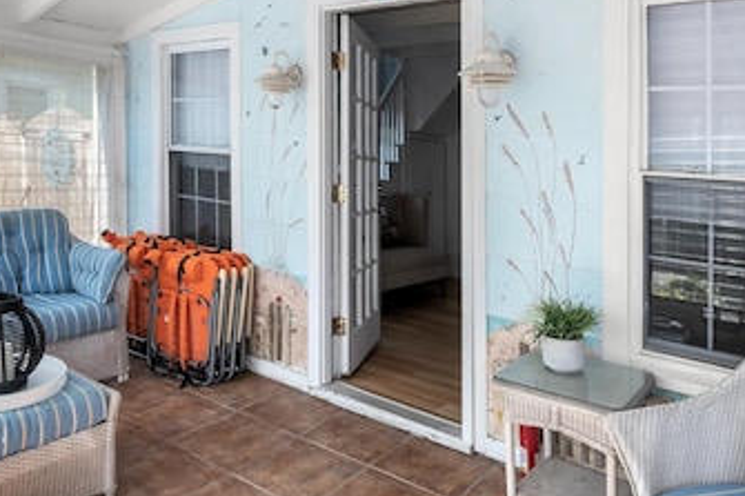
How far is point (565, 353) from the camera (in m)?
2.519
